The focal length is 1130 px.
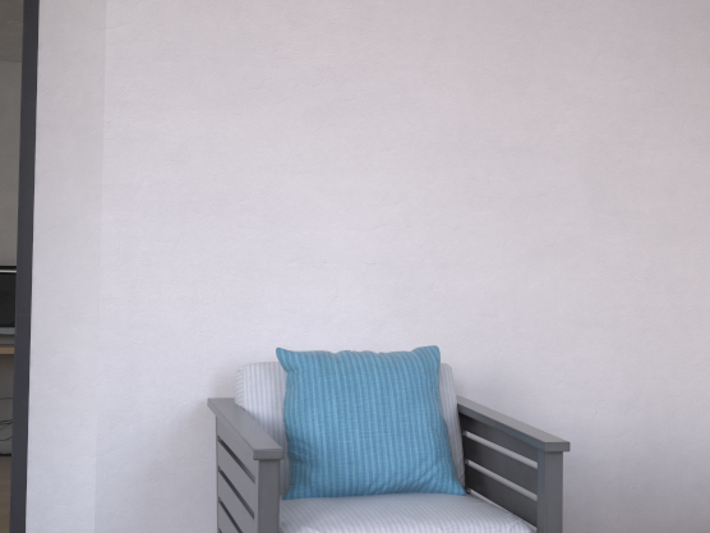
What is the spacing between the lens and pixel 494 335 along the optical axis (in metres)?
3.77

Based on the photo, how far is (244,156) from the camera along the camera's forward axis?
349 centimetres

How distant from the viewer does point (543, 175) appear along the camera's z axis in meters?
3.85

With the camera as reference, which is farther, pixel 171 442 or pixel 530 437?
pixel 171 442

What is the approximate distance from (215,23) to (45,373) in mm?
1170

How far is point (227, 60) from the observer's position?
11.4ft

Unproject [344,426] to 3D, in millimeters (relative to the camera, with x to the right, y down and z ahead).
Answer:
(-29, 432, 3072)

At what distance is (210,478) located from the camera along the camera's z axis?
3426 mm

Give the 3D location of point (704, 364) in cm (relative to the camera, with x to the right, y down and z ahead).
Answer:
(126, 36, 405)

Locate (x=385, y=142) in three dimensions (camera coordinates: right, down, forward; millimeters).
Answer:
(98, -400, 3655)

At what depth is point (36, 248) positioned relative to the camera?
3438 millimetres

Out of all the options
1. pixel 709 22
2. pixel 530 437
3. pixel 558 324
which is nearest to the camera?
pixel 530 437

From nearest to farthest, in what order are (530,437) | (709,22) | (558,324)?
(530,437) → (558,324) → (709,22)

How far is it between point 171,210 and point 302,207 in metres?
0.41

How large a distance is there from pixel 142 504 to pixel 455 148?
4.91ft

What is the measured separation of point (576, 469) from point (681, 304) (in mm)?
714

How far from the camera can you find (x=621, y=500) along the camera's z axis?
12.8 feet

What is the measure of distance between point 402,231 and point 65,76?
114 centimetres

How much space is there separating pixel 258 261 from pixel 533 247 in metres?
0.96

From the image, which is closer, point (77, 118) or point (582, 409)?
point (77, 118)

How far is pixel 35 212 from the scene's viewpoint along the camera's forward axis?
11.3 feet

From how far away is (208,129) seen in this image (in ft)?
11.3

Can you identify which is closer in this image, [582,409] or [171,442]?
[171,442]
